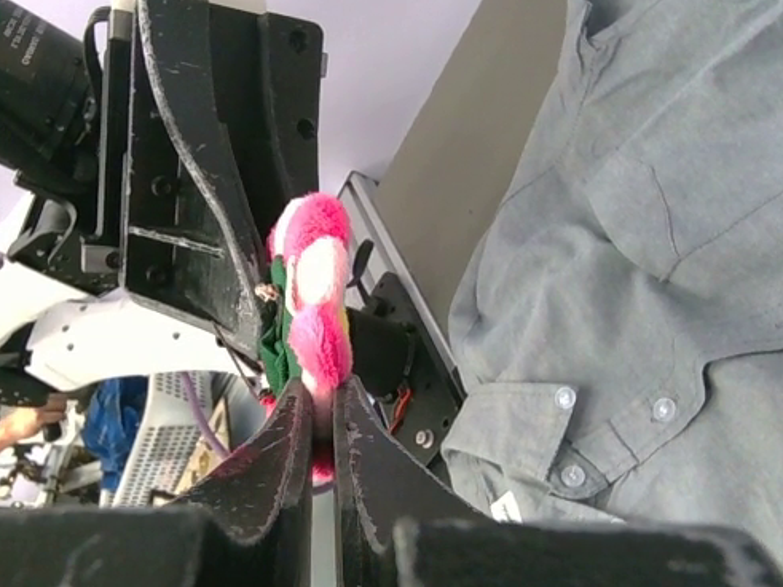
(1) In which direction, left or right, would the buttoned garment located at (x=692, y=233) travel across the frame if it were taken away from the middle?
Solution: right
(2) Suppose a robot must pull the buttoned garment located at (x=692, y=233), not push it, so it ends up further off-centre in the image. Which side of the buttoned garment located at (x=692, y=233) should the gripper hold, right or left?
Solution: right
